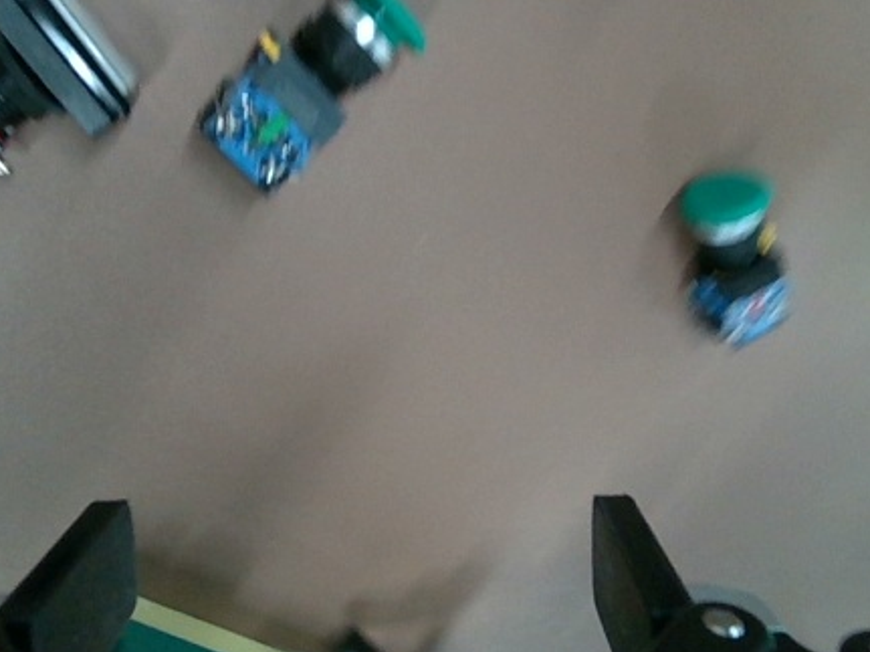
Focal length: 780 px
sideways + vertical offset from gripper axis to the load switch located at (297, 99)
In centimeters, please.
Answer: To center the load switch located at (297, 99) on the tool axis, the gripper moves 2.6 cm to the left and 9.0 cm up.
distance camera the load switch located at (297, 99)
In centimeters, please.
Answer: In camera coordinates, the load switch located at (297, 99) has a depth of 25.5 cm.
